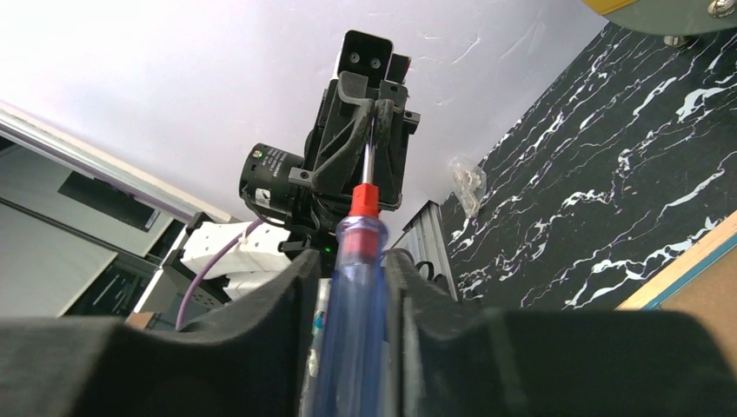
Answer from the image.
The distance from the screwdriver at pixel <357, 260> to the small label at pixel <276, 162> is 22cm.
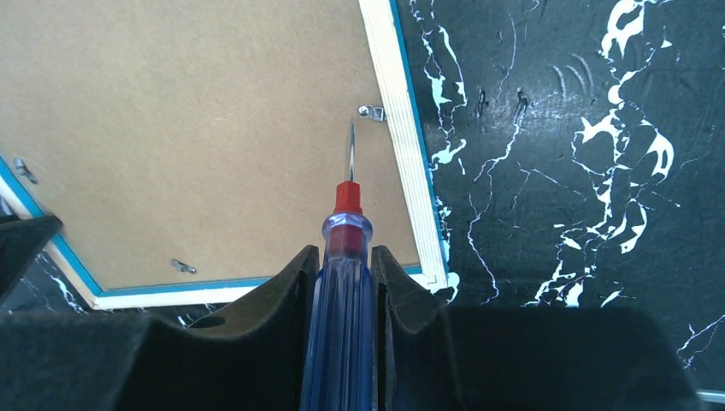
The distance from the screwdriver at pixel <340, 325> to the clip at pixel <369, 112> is 13cm.
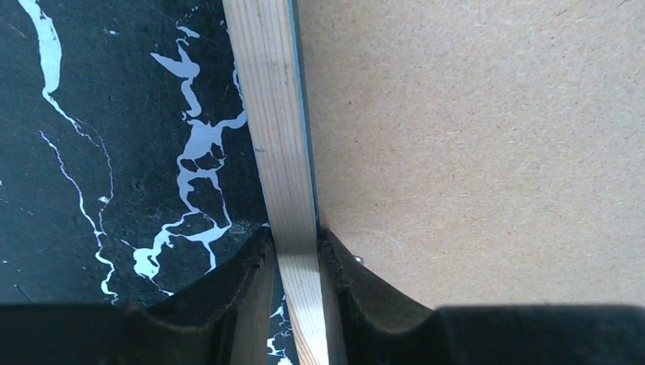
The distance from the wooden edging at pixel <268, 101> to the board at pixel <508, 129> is 7cm.
